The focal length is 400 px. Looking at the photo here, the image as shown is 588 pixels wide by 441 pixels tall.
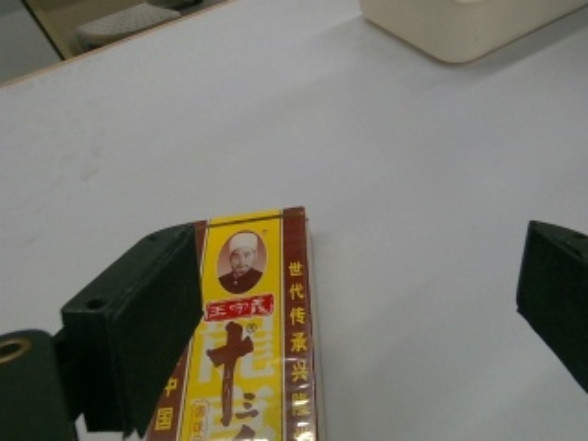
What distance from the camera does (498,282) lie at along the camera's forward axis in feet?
0.57

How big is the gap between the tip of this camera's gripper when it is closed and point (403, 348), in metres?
0.07

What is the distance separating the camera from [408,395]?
0.15m

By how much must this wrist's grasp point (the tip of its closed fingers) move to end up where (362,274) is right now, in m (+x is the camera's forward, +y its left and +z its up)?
(0.075, -0.016, -0.018)

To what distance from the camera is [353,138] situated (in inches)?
9.85

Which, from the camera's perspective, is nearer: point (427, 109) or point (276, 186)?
point (276, 186)

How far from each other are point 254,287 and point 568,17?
1.061ft

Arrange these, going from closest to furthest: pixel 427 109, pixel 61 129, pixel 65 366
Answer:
pixel 65 366 → pixel 427 109 → pixel 61 129

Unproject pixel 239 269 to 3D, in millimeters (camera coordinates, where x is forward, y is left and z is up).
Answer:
(174, 23, -21)

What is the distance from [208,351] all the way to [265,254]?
0.154 feet

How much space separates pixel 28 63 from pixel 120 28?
1.738 ft

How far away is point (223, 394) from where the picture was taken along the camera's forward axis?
14.1 cm

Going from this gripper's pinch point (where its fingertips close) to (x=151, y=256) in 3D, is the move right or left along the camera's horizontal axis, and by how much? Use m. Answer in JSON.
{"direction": "left", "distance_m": 0.045}

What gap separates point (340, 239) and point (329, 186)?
0.04m

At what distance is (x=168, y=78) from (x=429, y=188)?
240 millimetres

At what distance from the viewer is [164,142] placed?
28.3cm

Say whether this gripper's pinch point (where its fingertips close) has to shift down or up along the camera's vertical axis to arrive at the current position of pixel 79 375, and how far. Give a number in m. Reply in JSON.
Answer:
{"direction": "down", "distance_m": 0.018}

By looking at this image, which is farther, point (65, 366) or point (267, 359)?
point (267, 359)

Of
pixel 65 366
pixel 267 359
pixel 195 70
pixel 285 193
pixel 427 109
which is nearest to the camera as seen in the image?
pixel 65 366

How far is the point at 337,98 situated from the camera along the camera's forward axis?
28.0 centimetres

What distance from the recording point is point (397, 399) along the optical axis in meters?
0.15

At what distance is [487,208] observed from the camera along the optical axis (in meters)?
0.20

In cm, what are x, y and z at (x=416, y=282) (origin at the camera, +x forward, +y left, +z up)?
(18.0, -5.6, -2.8)

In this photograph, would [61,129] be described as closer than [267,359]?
No

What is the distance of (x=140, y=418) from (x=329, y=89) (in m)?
0.26

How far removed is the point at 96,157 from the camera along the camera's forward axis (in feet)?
0.93

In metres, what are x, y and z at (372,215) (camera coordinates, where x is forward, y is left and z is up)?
(0.209, -0.041, 0.002)
